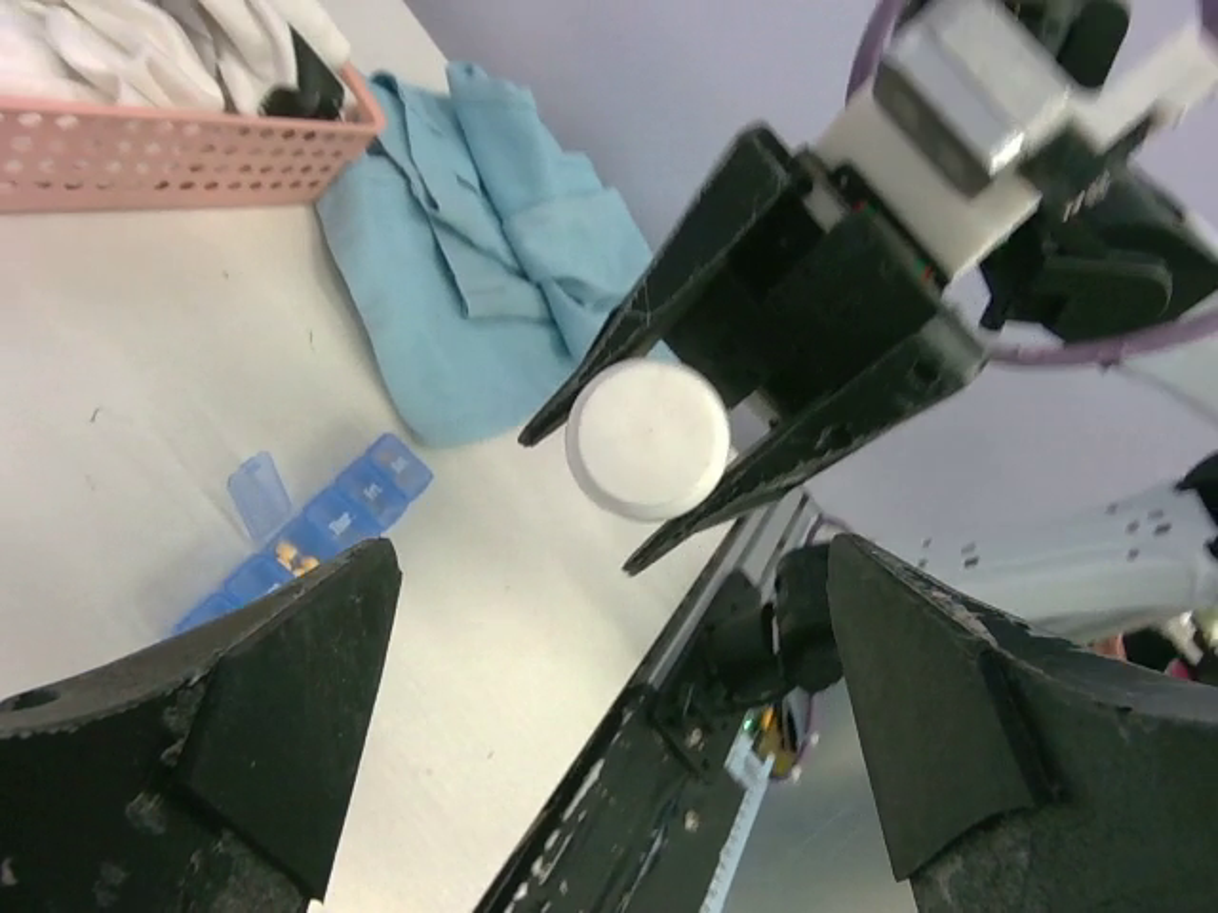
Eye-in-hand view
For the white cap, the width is 4.6 centimeters.
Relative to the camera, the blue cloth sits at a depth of 59.6 centimeters.
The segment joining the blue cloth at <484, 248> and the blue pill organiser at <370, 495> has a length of 26.7 centimeters.
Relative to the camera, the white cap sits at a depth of 20.5 centimeters.
